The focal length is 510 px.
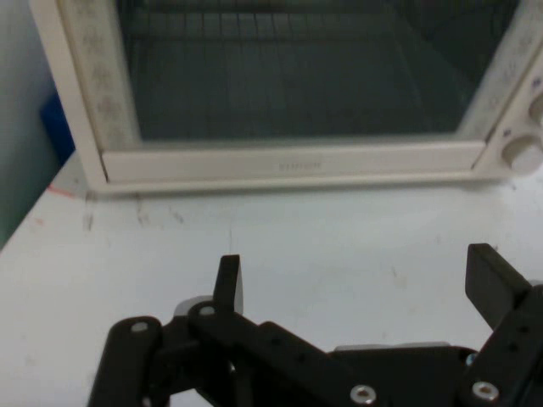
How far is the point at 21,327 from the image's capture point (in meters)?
0.453

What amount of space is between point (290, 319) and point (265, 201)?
0.142 m

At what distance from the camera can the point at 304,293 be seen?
493mm

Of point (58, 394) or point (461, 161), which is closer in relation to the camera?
point (58, 394)

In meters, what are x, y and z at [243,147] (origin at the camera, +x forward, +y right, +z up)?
(0.519, -0.029, 0.057)

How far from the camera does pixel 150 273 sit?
495 mm

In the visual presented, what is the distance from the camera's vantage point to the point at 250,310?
0.478 metres

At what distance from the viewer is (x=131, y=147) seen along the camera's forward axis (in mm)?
495

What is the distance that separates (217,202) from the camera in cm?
55.8

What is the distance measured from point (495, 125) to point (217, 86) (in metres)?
0.288

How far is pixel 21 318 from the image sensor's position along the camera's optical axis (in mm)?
459

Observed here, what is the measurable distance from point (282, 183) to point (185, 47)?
0.176 meters

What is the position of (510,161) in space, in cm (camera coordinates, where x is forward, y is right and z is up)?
(55.6, 25.6, 4.5)

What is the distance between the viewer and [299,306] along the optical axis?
48.4 centimetres

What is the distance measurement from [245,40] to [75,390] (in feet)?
1.097

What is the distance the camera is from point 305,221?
54.9 centimetres

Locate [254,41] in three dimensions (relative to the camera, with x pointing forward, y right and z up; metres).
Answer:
(0.472, -0.016, 0.149)

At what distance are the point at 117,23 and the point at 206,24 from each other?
0.268ft

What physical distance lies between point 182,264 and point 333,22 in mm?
269

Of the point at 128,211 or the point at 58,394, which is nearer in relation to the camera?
the point at 58,394
